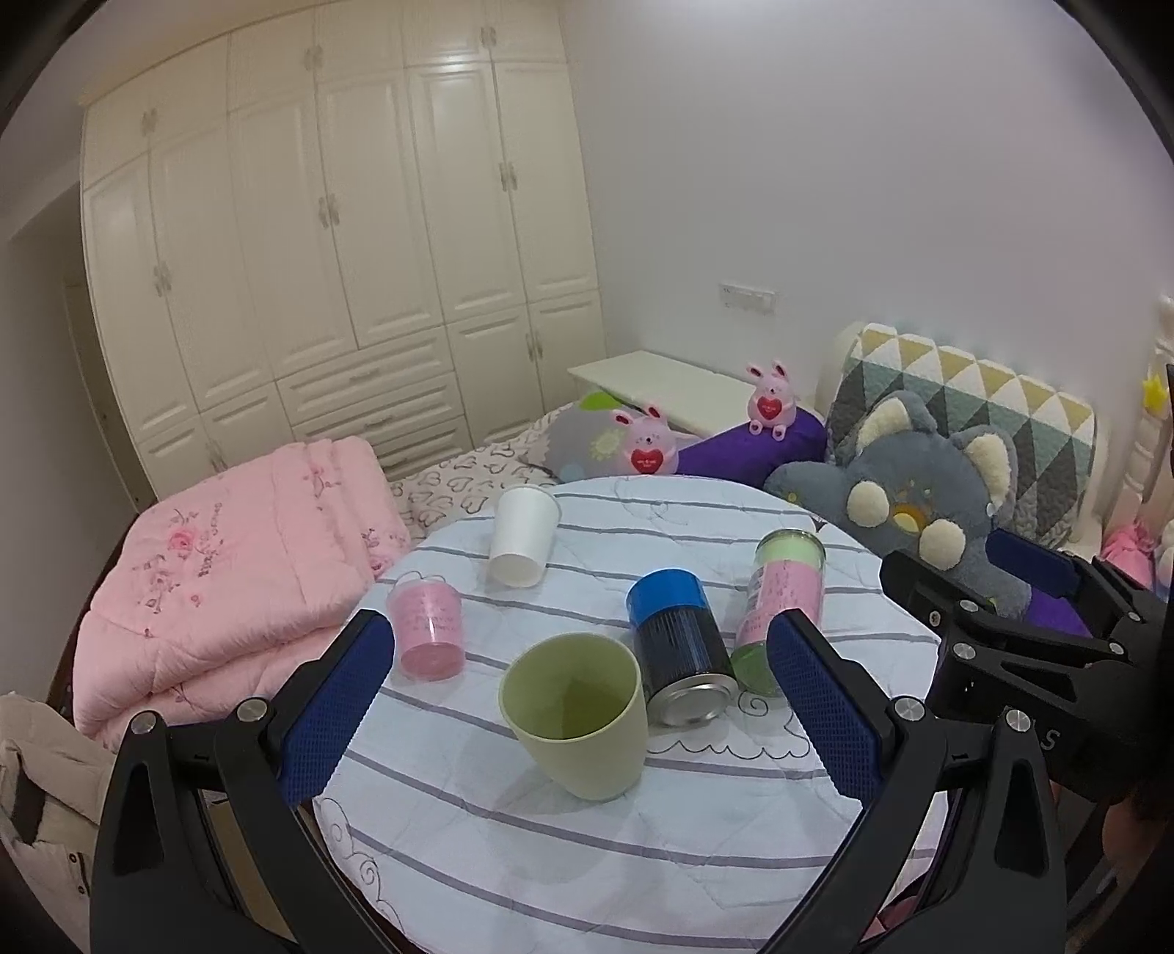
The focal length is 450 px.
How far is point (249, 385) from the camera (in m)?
1.48
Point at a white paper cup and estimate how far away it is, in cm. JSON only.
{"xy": [527, 514], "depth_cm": 44.0}
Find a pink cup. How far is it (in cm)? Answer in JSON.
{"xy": [422, 607], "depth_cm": 34.4}
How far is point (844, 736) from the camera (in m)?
0.07
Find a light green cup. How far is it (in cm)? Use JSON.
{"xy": [572, 693], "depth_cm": 26.9}
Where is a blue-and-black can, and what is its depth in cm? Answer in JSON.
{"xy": [690, 684], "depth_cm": 26.1}
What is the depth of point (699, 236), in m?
1.40
